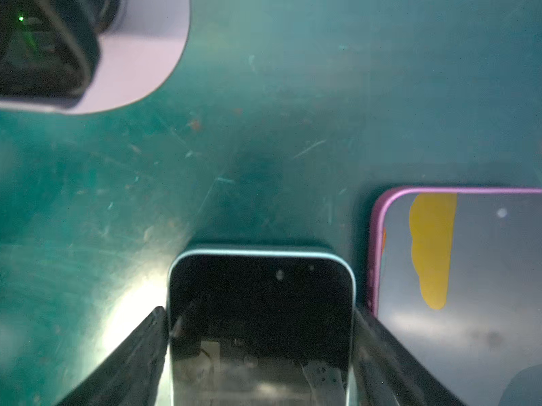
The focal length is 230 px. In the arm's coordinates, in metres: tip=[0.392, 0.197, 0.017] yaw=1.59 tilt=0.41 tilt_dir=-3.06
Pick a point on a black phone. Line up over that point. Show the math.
Black phone: pixel (261, 306)
Going straight down, the gripper lands at: (249, 317)
Offset right in the picture ≈ 0.004 m
Offset up in the picture ≈ 0.008 m
Picture right, in the arm's axes = (cos(yaw), sin(yaw)) = (cos(1.59), sin(1.59)) = (-0.019, 1.000)
Picture up, in the arm's axes = (-sin(yaw), cos(yaw)) = (-1.000, -0.019)
Move = offset right * picture right + offset up * picture up = 0.004 * (-0.019, 1.000) + 0.008 * (-1.000, -0.019) = (-0.008, 0.004) m
New position = tip + move = (0.392, 0.197) + (-0.008, 0.004) = (0.384, 0.201) m
Length of the move = sqrt((-0.008)^2 + 0.004^2) = 0.009 m
Already lined up (within 0.02 m)? 0.009 < 0.02, so yes
